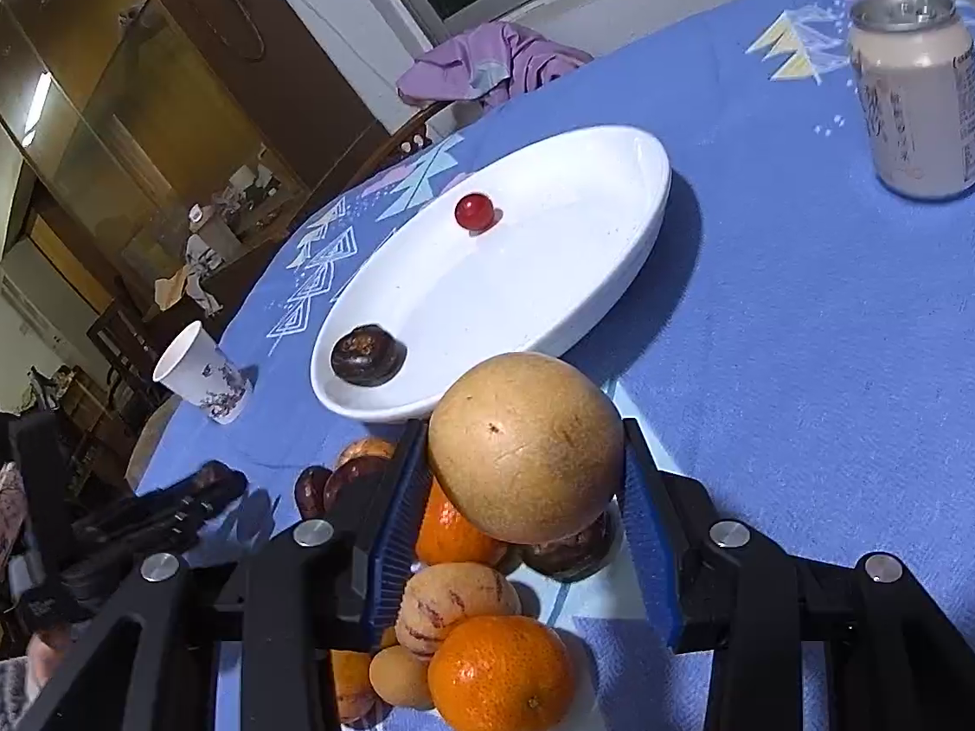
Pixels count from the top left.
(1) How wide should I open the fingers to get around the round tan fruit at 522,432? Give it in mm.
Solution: 43 mm
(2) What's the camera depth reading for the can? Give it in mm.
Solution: 156 mm
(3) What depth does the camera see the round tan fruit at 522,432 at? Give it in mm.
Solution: 105 mm
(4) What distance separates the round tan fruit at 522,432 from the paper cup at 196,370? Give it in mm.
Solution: 426 mm
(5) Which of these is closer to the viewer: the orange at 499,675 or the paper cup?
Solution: the orange
